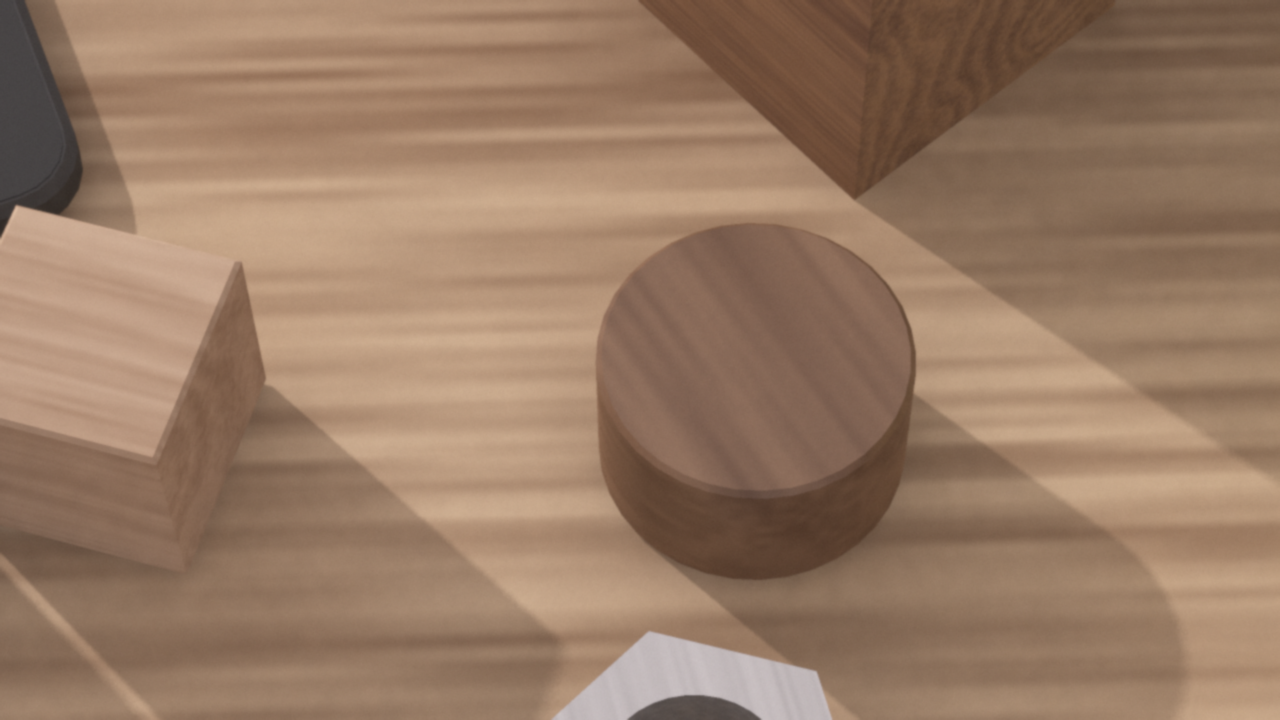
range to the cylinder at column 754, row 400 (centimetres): 43.2
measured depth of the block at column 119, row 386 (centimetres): 42.5
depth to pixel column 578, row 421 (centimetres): 45.9
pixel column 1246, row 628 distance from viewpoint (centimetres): 44.2
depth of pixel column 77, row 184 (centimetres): 47.7
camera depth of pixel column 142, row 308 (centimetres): 43.1
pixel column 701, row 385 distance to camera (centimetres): 43.3
